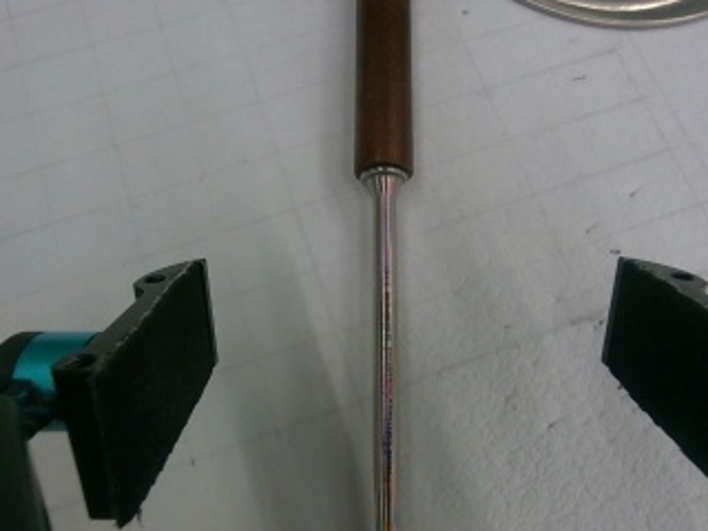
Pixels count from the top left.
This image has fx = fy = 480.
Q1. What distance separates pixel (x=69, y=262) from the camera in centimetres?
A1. 14.3 centimetres

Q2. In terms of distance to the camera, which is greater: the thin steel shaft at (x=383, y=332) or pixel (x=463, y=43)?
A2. pixel (x=463, y=43)

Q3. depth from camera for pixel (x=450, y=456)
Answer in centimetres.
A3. 12.9 centimetres

